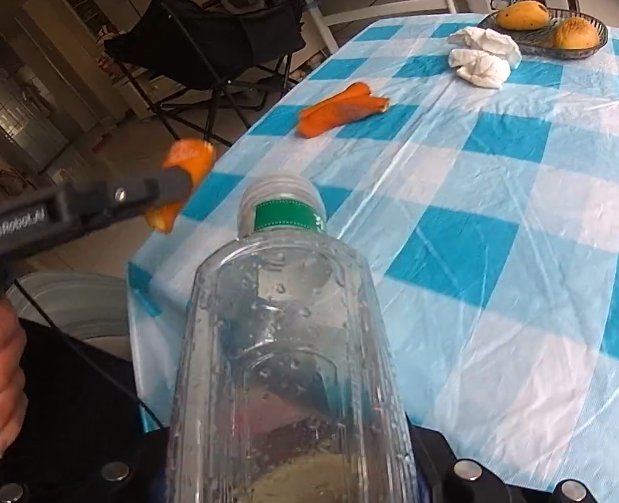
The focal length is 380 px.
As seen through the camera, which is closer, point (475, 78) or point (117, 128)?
point (475, 78)

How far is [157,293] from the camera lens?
25.7 cm

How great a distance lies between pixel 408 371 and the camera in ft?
0.469

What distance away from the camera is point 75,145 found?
3.777 m

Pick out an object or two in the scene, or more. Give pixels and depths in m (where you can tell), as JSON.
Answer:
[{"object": "peel", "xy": [187, 158], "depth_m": 0.187}, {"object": "clear plastic bottle", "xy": [285, 385]}]

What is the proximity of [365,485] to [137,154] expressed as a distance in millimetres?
2539

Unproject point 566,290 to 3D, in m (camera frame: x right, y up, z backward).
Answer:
(0.113, -0.013, -0.136)

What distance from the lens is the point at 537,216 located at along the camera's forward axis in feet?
0.553

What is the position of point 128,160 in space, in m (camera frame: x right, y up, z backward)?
(-1.197, 0.647, -2.261)

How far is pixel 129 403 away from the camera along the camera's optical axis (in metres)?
0.294

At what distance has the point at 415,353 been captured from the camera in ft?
0.484

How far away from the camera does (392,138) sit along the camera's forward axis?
264 mm

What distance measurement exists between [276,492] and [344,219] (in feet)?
0.570

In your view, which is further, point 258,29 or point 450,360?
point 258,29

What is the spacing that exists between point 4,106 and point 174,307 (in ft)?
15.853

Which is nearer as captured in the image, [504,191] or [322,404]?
[322,404]

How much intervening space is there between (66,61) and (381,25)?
4.132 m

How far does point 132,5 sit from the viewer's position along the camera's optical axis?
202.7 cm
